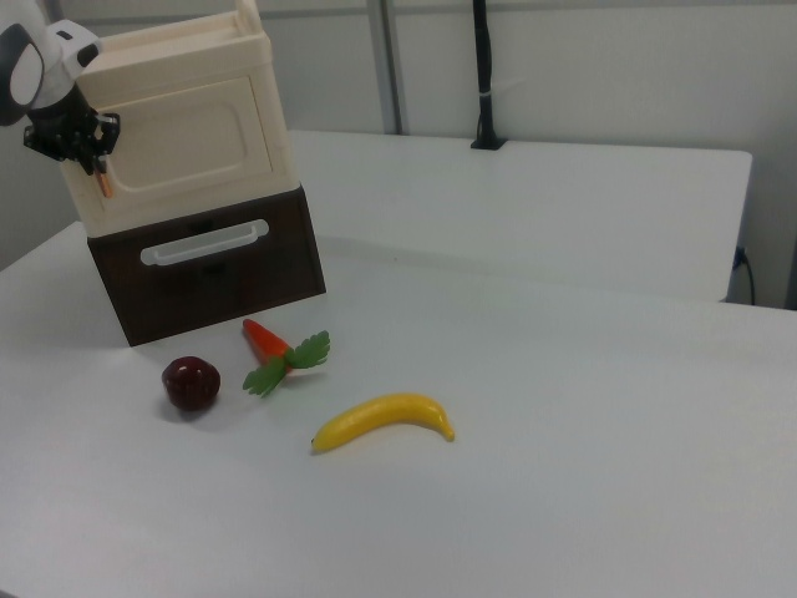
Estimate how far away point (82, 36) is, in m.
0.949
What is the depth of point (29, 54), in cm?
82.5
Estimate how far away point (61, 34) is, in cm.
94.5
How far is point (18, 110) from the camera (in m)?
0.824
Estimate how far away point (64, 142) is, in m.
1.034
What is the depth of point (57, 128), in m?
0.980
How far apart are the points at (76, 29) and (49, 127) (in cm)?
12.9
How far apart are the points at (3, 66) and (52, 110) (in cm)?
16.0
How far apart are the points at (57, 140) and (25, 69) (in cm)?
21.3
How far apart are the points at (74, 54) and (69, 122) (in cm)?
9.2
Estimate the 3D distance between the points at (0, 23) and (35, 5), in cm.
6.7
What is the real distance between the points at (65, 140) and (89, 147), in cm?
3.3
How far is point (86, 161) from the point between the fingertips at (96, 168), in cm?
2.4
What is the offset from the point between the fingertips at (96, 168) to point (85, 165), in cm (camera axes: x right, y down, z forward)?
-0.5, -0.1, -2.8
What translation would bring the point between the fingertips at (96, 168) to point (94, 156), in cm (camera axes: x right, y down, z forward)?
1.4, -1.0, -4.3
